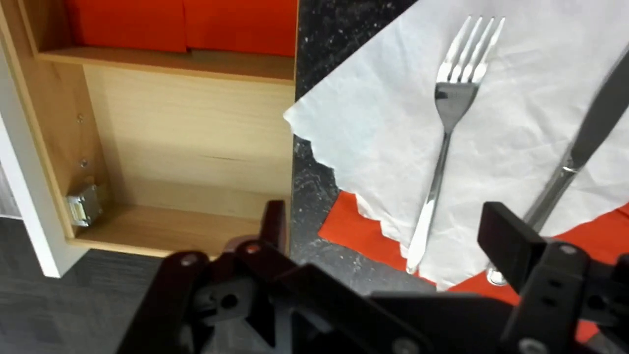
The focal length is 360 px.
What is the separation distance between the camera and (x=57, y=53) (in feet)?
1.14

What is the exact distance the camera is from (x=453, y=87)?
0.23m

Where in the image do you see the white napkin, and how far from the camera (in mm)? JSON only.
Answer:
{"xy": [373, 148], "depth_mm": 251}

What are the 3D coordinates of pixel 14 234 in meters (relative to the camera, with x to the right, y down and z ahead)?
(-1.285, 0.242, 1.534)

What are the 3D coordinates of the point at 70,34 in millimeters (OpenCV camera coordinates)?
(-256, -149, 376)

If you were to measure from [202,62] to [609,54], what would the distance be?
31.9 cm

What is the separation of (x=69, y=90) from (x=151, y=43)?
0.11 metres

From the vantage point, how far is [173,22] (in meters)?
0.36

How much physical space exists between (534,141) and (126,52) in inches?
14.89

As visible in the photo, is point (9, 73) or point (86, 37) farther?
point (86, 37)

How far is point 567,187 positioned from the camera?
0.819ft

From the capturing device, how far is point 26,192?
14.67 inches

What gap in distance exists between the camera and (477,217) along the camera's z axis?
0.27 metres

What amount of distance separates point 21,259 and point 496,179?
2.00 metres

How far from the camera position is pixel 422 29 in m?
0.21

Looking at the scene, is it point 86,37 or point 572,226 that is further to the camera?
point 86,37

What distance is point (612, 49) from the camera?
0.21 metres

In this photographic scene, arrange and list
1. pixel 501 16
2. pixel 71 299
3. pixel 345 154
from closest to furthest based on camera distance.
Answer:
pixel 501 16
pixel 345 154
pixel 71 299
